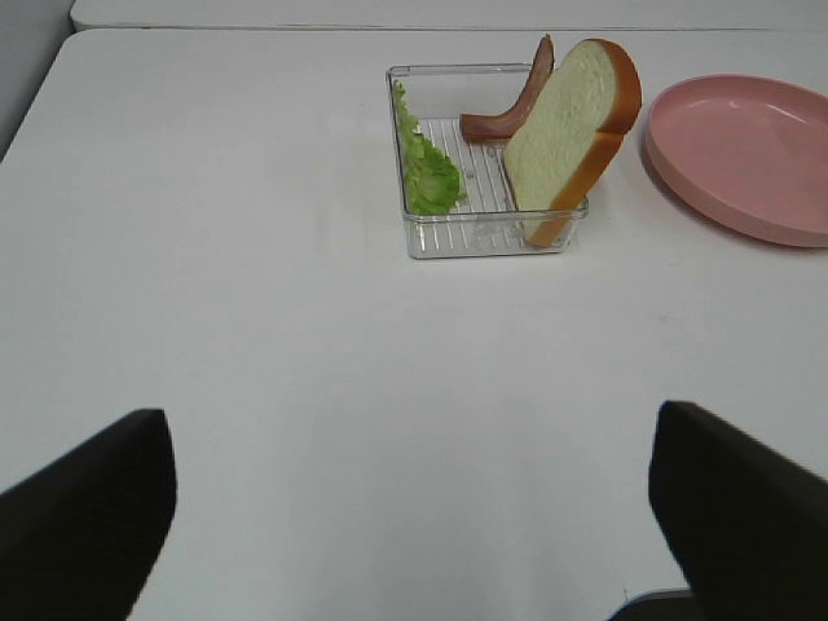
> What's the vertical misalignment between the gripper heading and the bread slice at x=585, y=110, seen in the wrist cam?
Up: 2.6 cm
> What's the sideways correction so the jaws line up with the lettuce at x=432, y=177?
Right: 2.4 cm
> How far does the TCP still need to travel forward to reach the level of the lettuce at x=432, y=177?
42.3 cm
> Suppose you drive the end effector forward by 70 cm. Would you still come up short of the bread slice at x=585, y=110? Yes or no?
No
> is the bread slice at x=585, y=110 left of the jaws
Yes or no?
No
